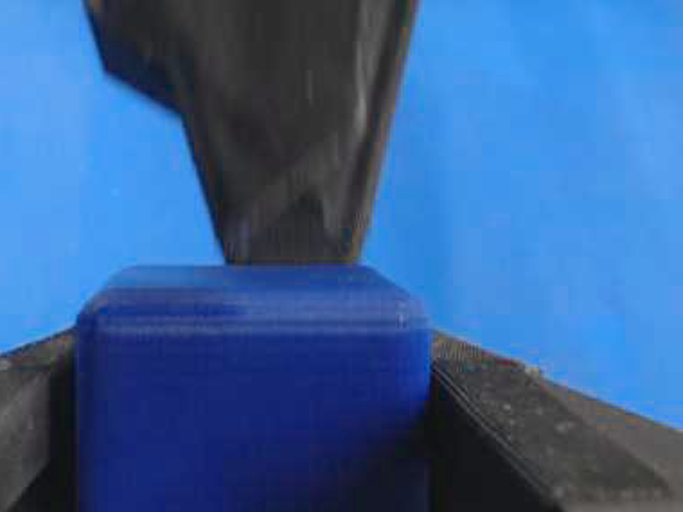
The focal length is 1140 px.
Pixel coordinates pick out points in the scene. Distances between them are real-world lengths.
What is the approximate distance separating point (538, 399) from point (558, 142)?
42.4 centimetres

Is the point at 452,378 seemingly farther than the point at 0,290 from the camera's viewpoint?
No

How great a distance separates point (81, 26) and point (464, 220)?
0.205 meters

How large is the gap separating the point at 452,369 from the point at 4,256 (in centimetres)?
35.2

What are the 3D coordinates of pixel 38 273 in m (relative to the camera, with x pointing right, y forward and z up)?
(-0.122, 0.454, -0.007)

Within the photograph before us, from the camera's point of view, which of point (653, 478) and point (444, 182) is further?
point (444, 182)

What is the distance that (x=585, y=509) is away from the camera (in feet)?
0.315

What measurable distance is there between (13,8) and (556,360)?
0.994 feet

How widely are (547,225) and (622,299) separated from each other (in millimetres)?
46

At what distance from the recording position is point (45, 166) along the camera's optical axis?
48.8cm

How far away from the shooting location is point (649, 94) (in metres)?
0.564

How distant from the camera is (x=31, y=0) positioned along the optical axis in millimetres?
550

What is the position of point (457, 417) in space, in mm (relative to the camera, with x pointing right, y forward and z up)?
(13, 132, -18)

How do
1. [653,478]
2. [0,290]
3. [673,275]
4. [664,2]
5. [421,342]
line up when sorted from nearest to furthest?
[653,478] → [421,342] → [0,290] → [673,275] → [664,2]

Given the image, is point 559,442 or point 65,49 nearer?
point 559,442

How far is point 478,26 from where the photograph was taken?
22.80 inches

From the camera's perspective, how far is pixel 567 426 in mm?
115

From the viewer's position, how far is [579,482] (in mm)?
101

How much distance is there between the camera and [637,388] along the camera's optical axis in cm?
45.8

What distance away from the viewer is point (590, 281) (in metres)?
0.488

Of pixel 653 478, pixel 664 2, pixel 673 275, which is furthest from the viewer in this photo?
pixel 664 2

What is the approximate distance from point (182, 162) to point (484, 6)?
186 mm

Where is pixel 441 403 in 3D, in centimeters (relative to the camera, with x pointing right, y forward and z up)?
(1.2, 13.9, -1.8)
